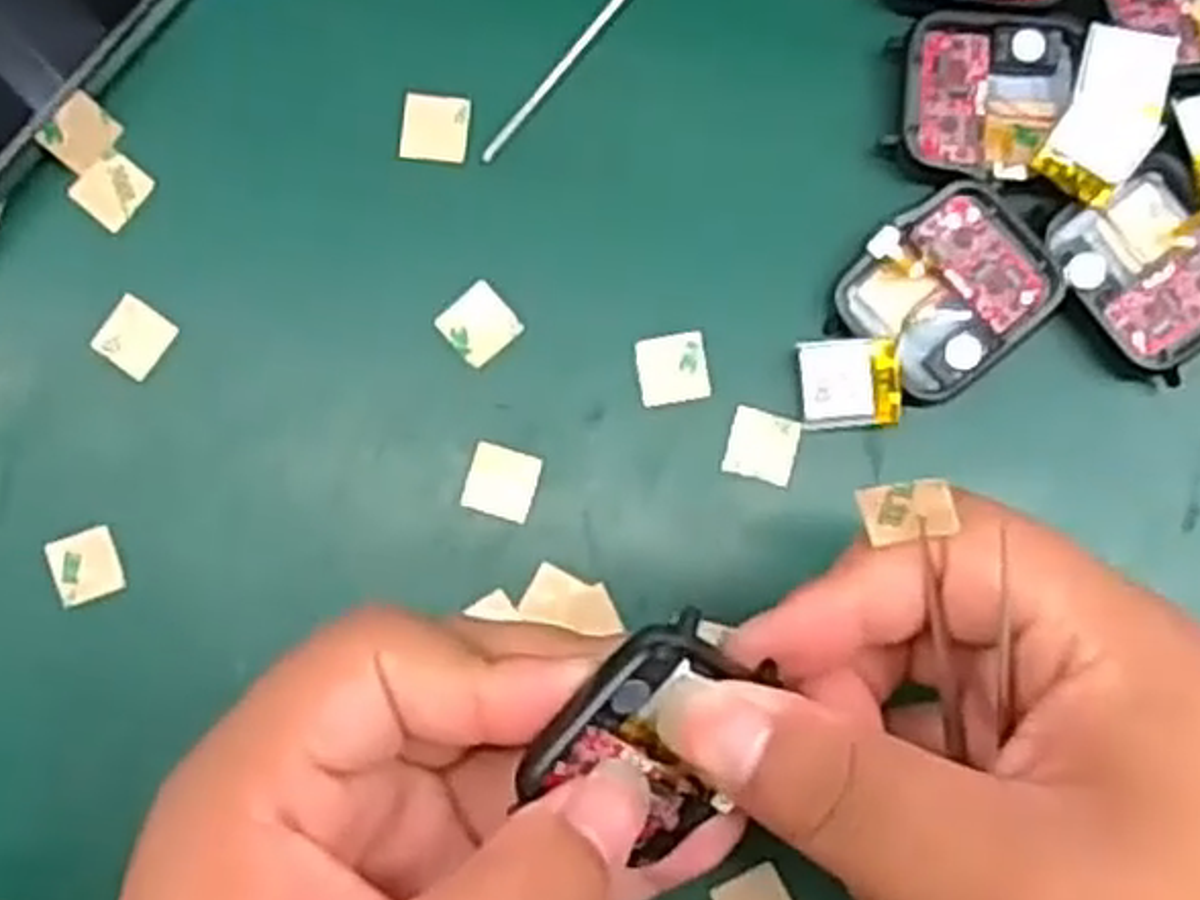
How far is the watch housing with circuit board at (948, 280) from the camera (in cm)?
30.1
